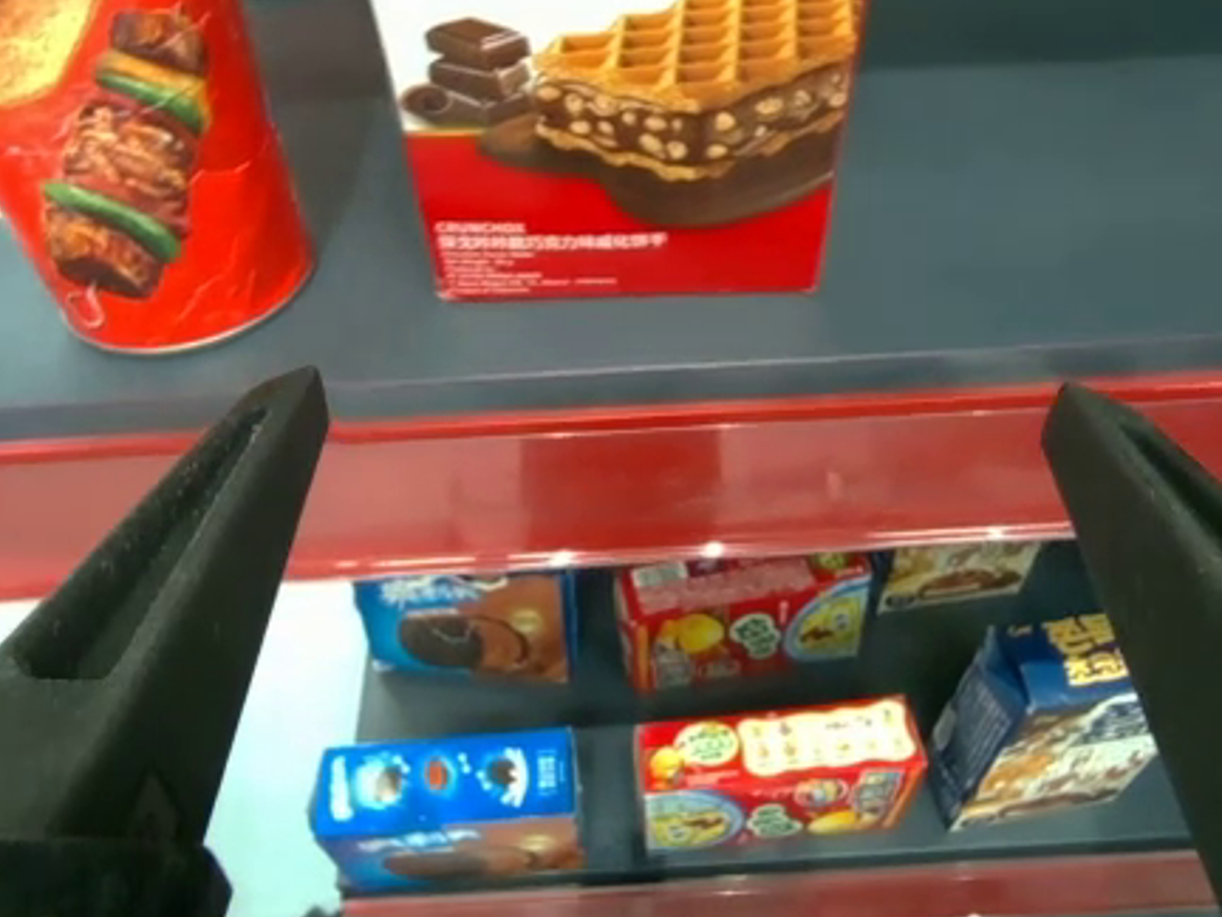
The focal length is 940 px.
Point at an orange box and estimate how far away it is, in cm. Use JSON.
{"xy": [753, 776], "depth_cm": 46.6}
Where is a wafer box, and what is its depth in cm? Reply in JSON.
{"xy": [626, 69], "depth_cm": 17.6}
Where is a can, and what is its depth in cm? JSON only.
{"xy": [66, 43], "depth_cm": 16.2}
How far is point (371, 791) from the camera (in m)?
0.46
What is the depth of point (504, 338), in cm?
20.9
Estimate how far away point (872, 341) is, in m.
0.20
